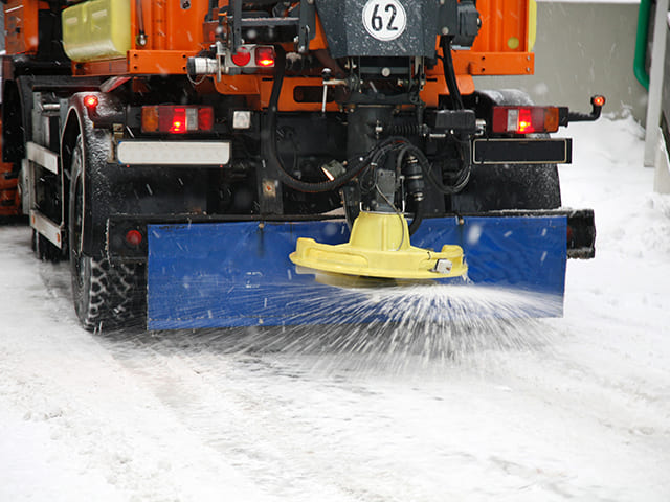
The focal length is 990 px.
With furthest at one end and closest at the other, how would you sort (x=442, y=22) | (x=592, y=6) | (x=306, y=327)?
(x=592, y=6)
(x=306, y=327)
(x=442, y=22)

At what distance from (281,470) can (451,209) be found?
243cm

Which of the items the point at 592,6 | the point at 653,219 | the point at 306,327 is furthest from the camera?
the point at 592,6

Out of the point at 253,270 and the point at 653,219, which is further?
the point at 653,219

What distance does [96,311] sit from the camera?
5.29 meters

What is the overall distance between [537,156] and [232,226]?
1.66m

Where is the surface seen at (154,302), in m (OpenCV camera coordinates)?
(-0.88, 0.25, 4.85)

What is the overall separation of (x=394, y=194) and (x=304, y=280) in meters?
0.68

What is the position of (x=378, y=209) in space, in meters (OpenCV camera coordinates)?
(0.20, -0.19, 4.64)

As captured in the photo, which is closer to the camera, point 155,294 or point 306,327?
point 155,294

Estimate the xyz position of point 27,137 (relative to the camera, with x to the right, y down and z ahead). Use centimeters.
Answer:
(-241, -89, 778)

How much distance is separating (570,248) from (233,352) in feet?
6.22

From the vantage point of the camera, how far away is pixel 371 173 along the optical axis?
4641 mm

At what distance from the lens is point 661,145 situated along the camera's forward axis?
10148mm

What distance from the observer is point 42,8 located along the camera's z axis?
25.8 feet

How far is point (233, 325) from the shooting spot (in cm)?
493

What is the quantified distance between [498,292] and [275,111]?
154 cm

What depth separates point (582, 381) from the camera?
14.9 feet

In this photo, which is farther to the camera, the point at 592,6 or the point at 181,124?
the point at 592,6

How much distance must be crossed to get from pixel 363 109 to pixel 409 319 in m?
1.13

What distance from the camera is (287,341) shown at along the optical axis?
212 inches

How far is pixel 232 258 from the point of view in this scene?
4.91 meters

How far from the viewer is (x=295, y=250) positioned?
4.94 meters
